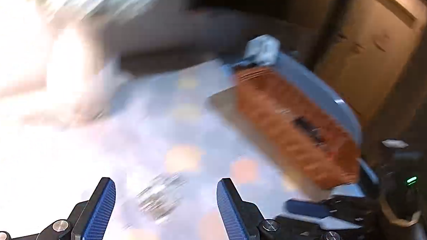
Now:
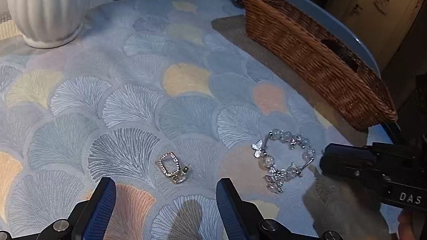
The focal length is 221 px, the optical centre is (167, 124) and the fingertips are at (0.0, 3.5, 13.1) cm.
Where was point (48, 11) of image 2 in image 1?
[79, 99]
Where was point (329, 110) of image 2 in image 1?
[297, 174]
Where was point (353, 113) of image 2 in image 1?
[317, 177]
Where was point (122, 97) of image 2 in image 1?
[133, 174]
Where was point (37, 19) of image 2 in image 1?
[71, 106]
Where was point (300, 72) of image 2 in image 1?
[278, 143]
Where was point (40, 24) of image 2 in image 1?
[73, 109]
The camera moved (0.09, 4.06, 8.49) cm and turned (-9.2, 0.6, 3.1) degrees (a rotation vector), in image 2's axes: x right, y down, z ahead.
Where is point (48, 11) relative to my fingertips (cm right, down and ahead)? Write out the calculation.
Same point in image 1: (79, 99)
Lens distortion: too large to triangulate
Estimated depth ≈ 16.3 cm
Right of the camera ≈ -11.0 cm
Down from the camera ≈ -10.4 cm
From the fingertips = (right, down, depth) - fingertips = (-11.0, -10.4, 16.3) - (0.0, 3.5, 13.1) = (-11.0, -13.9, 3.2) cm
Would closing now pinch that exact spot? no
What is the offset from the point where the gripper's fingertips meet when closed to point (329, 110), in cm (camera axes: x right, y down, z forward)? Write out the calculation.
Same point in image 1: (297, 174)
Lens distortion: too large to triangulate
Estimated depth ≈ 24.1 cm
Right of the camera ≈ 22.0 cm
Down from the camera ≈ -2.0 cm
From the fingertips = (right, down, depth) - fingertips = (22.0, -2.0, 24.1) - (0.0, 3.5, 13.1) = (22.0, -5.5, 11.0) cm
Would closing now pinch that exact spot? no
